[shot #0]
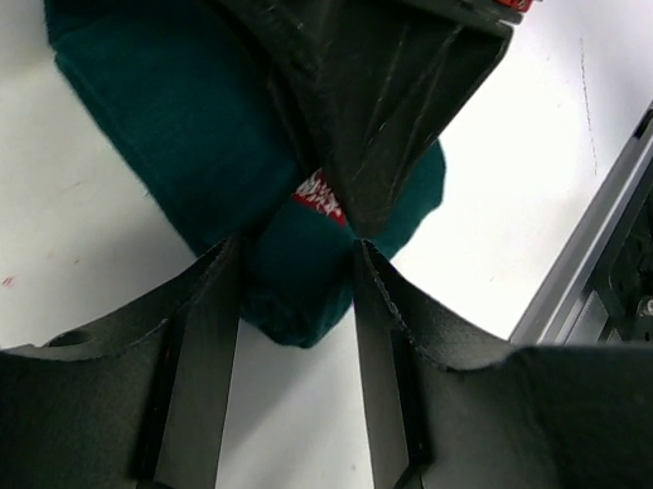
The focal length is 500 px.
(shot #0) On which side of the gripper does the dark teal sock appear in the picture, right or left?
Left.
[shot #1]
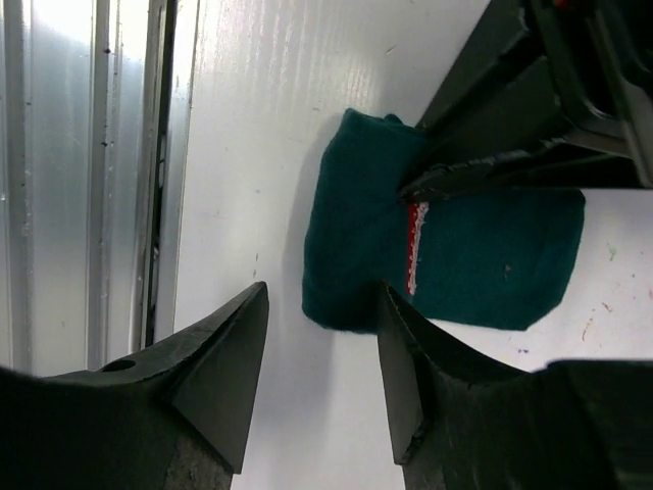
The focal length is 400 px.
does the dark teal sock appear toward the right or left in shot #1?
Right.
